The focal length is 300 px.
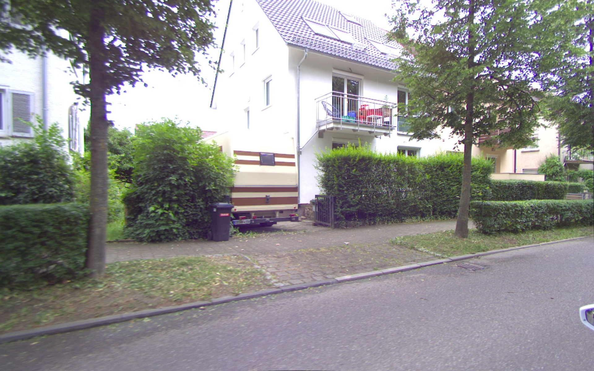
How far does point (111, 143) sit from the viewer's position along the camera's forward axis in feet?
48.1

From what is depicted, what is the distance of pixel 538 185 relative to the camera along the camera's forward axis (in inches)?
671

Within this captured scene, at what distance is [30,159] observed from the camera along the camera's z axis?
613cm

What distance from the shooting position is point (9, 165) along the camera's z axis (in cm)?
604

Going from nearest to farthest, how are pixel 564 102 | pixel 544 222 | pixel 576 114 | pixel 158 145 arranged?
pixel 158 145
pixel 544 222
pixel 564 102
pixel 576 114

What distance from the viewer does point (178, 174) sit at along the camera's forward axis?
768cm

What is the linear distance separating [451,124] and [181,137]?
7261 mm

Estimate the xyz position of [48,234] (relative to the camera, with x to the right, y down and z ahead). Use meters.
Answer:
(-3.06, 0.55, 3.71)

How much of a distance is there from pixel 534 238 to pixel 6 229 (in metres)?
11.4

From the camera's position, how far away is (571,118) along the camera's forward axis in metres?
14.5

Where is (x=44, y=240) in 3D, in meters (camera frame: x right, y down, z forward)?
(-3.09, 0.61, 3.70)

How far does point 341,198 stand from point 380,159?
2.15 metres

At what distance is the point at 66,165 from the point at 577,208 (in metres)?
16.1

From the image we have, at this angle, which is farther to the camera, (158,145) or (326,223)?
(326,223)

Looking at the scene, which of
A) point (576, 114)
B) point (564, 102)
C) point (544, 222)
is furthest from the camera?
point (576, 114)

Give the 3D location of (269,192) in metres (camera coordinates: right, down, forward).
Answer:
(-0.90, 0.15, 9.33)

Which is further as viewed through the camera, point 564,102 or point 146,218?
point 564,102

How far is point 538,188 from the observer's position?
56.0 ft

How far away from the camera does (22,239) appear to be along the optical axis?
3748mm

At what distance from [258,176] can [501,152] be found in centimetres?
1903

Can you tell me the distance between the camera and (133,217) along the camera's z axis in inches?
308

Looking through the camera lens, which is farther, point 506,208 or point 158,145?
point 506,208

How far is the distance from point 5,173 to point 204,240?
4047 mm
